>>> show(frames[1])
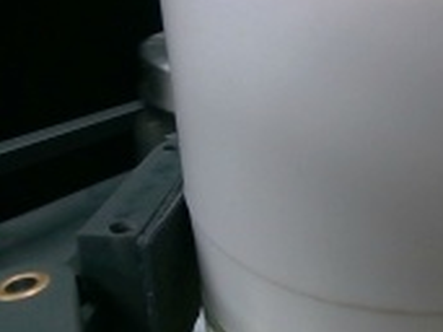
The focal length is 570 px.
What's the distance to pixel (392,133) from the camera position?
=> 48 millimeters
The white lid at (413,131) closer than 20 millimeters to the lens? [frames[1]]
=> nope
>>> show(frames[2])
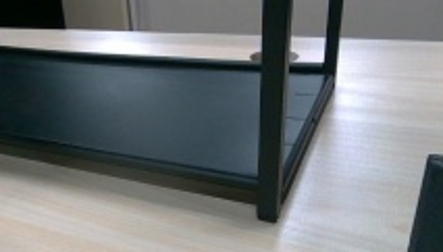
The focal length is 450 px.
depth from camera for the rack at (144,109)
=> 220 millimeters
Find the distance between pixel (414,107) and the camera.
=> 240 millimeters
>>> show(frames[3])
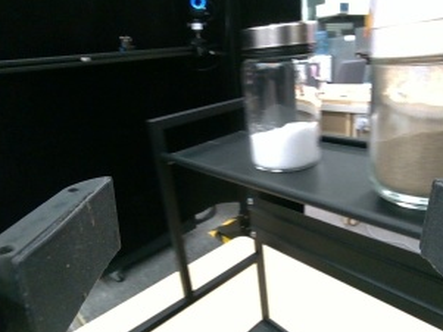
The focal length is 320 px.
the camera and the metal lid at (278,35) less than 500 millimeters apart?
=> yep
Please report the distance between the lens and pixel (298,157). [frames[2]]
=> 178 millimeters
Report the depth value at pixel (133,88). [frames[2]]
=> 247 millimeters
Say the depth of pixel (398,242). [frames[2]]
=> 145 millimeters
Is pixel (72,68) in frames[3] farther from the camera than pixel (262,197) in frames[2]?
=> yep
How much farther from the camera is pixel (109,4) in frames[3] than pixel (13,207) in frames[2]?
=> 1036 millimeters
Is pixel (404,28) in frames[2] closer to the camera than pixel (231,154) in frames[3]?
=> nope
